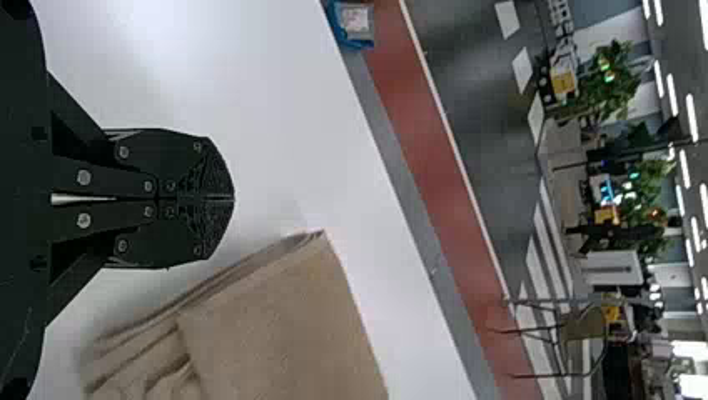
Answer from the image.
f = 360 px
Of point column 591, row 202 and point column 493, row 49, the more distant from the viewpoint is point column 591, row 202.
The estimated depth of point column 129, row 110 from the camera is 25.9cm.
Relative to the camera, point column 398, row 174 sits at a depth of 224.4cm.
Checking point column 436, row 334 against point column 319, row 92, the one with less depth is point column 319, row 92.
